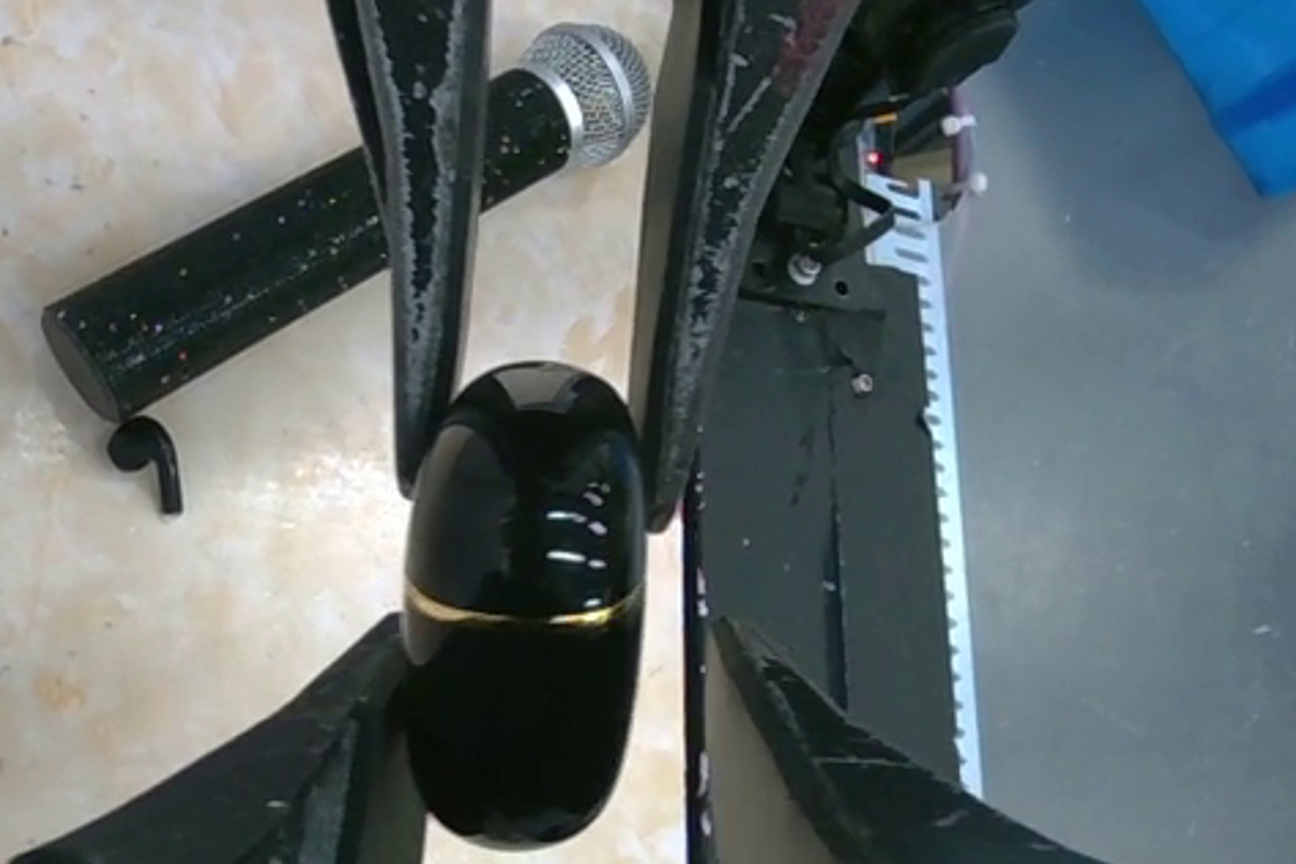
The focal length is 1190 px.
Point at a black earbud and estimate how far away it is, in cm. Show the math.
Pixel: (138, 441)
Edges: (119, 427), (181, 489)
Apparent size = √((181 − 119)² + (489 − 427)²) = 88 px
Physical size ≈ 2.6 cm
Distance = focal length × physical size / apparent size = 1190 × 2.6 / 88 = 35.2 cm
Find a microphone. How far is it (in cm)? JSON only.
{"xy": [233, 280], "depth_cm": 35.4}
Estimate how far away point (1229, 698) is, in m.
0.542
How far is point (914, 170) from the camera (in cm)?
53.6
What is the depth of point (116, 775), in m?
0.339
